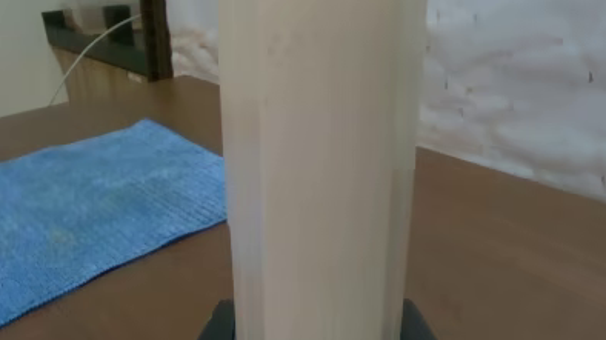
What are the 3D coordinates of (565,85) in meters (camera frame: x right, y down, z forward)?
(0.243, -0.079, 0.457)

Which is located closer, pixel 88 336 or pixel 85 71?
pixel 88 336

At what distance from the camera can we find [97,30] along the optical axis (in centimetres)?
131.4

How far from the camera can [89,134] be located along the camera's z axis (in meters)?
0.675

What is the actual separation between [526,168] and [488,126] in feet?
0.189

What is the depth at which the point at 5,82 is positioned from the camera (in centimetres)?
147.7

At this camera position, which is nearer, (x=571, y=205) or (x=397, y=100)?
(x=397, y=100)

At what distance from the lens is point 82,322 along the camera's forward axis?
350 mm

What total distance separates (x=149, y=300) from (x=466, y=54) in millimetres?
386

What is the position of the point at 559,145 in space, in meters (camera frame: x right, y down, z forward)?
(0.246, -0.024, 0.477)

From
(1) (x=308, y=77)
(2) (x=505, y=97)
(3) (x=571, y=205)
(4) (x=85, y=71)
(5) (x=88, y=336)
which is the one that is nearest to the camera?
(1) (x=308, y=77)

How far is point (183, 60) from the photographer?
93.3cm

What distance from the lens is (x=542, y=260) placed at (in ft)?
1.263

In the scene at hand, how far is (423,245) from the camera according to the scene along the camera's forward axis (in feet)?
1.353

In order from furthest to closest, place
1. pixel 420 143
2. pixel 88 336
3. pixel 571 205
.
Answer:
pixel 420 143 > pixel 571 205 > pixel 88 336

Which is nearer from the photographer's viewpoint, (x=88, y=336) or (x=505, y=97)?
(x=88, y=336)

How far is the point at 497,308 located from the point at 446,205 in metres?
0.142

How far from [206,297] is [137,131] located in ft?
1.207

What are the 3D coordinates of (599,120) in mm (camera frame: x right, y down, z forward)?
(266, -45, 444)

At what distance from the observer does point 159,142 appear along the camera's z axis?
633mm

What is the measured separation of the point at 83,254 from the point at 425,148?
38.0 cm

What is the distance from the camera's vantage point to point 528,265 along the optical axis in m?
0.380

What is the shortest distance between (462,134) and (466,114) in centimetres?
2.4
